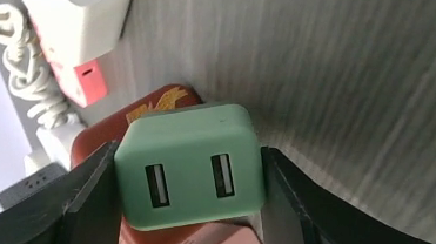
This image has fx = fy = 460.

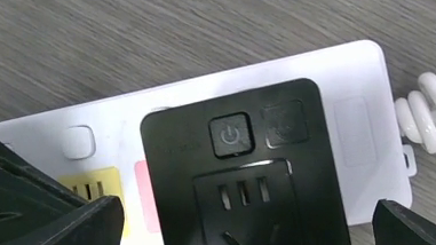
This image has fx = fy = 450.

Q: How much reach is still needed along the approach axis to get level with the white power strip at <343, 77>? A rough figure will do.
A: 7 cm along the approach axis.
